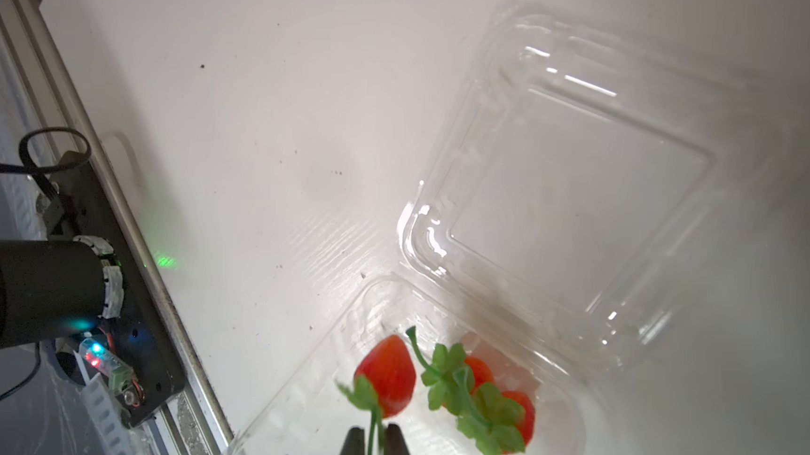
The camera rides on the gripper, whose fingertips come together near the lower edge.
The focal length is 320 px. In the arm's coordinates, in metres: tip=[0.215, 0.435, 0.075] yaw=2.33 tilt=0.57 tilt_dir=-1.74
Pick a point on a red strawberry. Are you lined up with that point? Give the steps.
Red strawberry: pixel (388, 375)
Spot straight below the gripper: (410, 376)
Error right in the image: about 0.002 m
Error up in the image: about 0.016 m
Image right, in the arm's axes = (cos(yaw), sin(yaw)) = (cos(2.33), sin(2.33)) = (-0.688, 0.725)
Image up, in the arm's axes = (-sin(yaw), cos(yaw)) = (-0.725, -0.688)
Move = error right * image right + error up * image up = 0.002 * (-0.688, 0.725) + 0.016 * (-0.725, -0.688) = (-0.013, -0.010) m
New position = tip + move = (0.215, 0.435) + (-0.013, -0.010) = (0.202, 0.425) m
Length of the move = sqrt((-0.013)^2 + (-0.010)^2) = 0.016 m
Lined up (within 0.02 m)? 0.016 < 0.02, so yes
